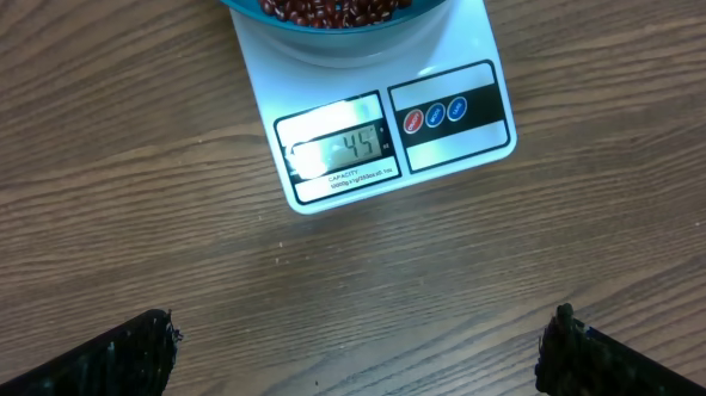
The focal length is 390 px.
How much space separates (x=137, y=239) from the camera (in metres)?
0.261

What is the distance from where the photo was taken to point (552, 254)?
26.1 centimetres

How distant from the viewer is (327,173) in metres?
0.244

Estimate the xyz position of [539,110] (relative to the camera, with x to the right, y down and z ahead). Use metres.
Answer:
(0.127, -0.060, 0.260)

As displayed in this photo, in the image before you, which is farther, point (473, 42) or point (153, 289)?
point (153, 289)

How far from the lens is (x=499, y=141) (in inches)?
9.61

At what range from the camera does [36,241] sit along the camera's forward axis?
261 millimetres

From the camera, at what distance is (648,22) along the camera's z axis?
25.9cm

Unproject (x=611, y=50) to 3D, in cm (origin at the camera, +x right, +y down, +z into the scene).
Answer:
(17.8, -10.2, 25.9)

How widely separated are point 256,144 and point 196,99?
0.050 m

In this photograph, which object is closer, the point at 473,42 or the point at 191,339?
the point at 473,42

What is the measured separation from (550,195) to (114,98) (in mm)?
300

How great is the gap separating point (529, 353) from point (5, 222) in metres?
0.363

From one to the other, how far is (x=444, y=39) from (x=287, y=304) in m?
0.198

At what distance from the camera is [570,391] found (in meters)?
0.084

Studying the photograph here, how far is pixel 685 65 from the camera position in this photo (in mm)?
259

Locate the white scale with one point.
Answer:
(452, 148)
